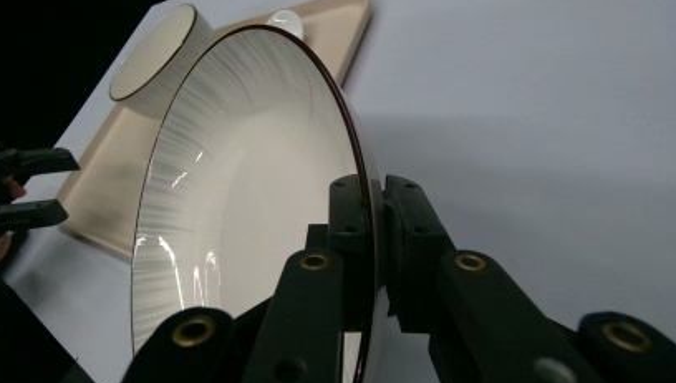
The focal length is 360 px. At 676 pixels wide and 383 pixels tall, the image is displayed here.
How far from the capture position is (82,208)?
40.9 cm

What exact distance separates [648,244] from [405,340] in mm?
105

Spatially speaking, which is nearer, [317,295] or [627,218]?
[317,295]

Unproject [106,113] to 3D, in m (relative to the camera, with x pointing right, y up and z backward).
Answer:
(-0.335, 0.113, -0.520)

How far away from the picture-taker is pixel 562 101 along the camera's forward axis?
176 millimetres

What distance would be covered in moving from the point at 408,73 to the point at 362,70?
40 millimetres

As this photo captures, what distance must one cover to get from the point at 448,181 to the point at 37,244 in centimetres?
48.2

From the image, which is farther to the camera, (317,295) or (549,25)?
(549,25)

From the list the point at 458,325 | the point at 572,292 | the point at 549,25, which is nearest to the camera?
the point at 458,325

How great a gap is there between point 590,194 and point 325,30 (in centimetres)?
24.4

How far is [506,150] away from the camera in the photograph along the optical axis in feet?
0.583

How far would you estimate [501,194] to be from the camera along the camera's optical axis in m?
0.169

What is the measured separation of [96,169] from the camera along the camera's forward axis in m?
0.436

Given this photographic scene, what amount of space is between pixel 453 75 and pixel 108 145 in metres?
0.433

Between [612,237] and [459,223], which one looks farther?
[459,223]

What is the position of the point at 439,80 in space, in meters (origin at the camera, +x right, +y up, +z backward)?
(0.063, 0.069, -0.223)

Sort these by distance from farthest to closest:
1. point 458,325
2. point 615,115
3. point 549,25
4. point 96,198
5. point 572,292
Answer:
point 96,198
point 549,25
point 615,115
point 572,292
point 458,325

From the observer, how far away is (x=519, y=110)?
18.6 centimetres

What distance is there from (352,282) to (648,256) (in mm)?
126

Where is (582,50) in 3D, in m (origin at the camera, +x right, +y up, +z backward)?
(0.127, 0.073, -0.184)

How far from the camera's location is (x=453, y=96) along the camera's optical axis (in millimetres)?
212

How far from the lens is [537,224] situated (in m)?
0.156

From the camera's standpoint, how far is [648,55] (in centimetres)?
16.6
